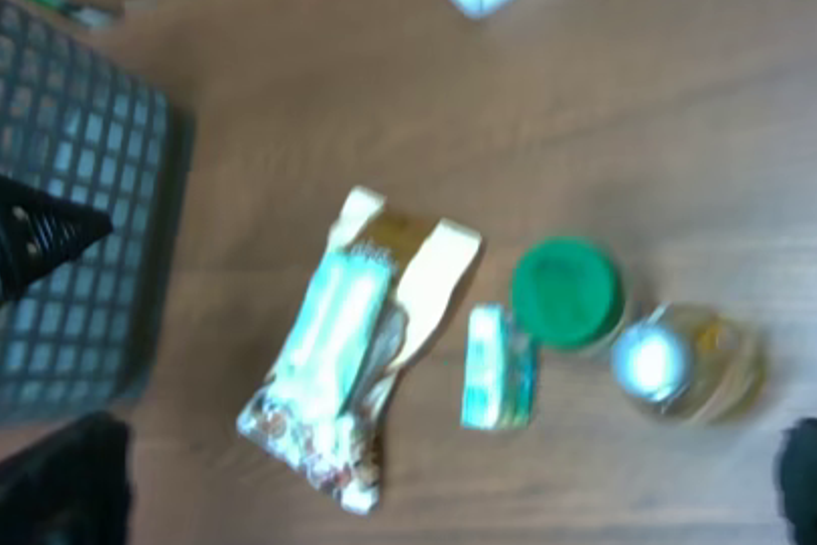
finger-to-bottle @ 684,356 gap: 19 cm
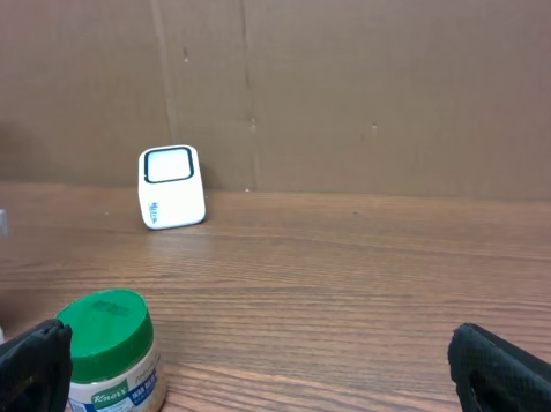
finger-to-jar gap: 20 cm
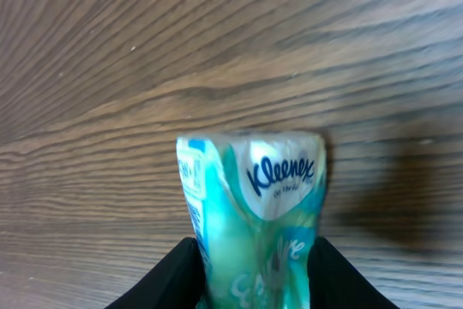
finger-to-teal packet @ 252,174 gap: 3 cm
